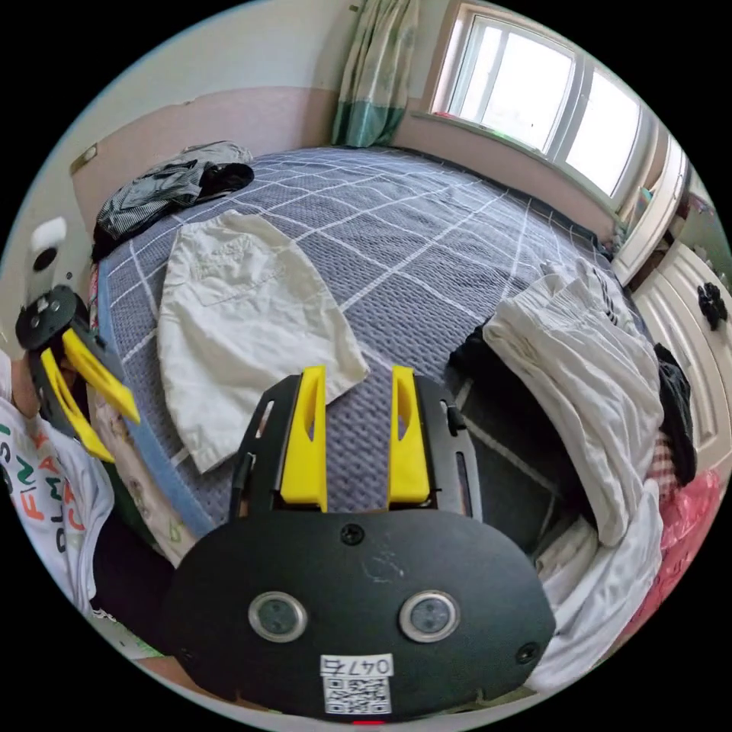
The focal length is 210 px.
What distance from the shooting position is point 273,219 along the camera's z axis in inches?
14.17

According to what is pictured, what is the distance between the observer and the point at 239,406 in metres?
0.177

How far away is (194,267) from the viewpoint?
254mm

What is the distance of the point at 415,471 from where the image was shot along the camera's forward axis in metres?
0.066

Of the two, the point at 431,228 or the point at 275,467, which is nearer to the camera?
the point at 275,467

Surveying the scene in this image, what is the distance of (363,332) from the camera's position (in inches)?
9.69

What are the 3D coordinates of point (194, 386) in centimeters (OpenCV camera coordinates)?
(-17.0, 1.4, 17.2)

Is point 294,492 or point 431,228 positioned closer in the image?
point 294,492

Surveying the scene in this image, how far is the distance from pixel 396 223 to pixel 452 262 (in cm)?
16.6

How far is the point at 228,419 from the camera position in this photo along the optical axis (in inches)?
6.64

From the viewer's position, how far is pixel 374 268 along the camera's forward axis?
12.21 inches

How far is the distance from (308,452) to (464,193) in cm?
108.2

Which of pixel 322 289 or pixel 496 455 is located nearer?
pixel 496 455

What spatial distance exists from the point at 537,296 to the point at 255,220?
1.568 feet

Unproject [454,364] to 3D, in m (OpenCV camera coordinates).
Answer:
(0.105, -0.010, 0.239)

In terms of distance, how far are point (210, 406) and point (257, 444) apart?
0.470ft

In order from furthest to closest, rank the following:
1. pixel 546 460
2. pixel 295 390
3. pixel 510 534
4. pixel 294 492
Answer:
pixel 546 460 → pixel 510 534 → pixel 295 390 → pixel 294 492

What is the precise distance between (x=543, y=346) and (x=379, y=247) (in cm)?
30.6

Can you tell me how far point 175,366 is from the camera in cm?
17.2

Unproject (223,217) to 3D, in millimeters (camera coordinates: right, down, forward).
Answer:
(-281, -306, 301)

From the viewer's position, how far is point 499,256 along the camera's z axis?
1.305 ft

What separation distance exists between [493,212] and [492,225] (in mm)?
197

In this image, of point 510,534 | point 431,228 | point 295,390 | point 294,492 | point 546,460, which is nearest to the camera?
point 294,492
